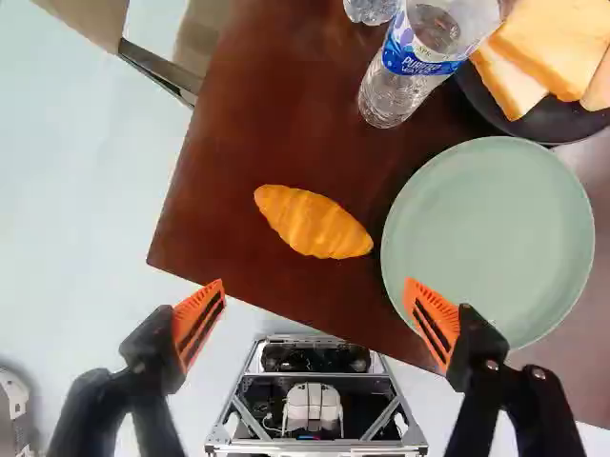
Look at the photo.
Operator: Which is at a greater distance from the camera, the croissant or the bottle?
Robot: the croissant
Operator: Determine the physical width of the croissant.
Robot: 2.7in
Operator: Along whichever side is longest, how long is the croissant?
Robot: 5.5in
